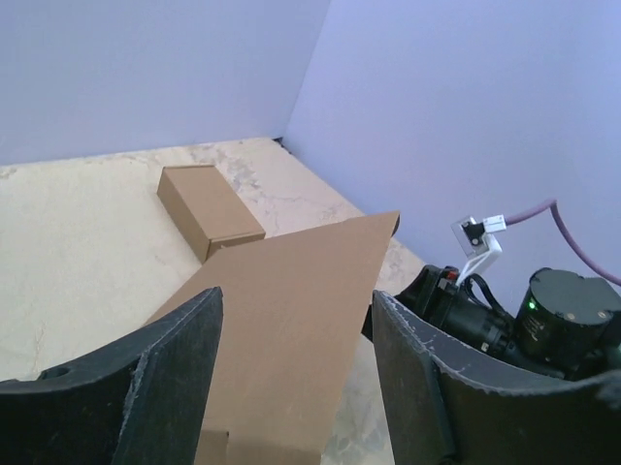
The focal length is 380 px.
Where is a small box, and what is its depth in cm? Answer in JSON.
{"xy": [210, 215], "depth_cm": 55.2}
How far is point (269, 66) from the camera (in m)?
0.80
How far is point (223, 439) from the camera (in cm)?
20.0
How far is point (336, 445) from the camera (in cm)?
41.6
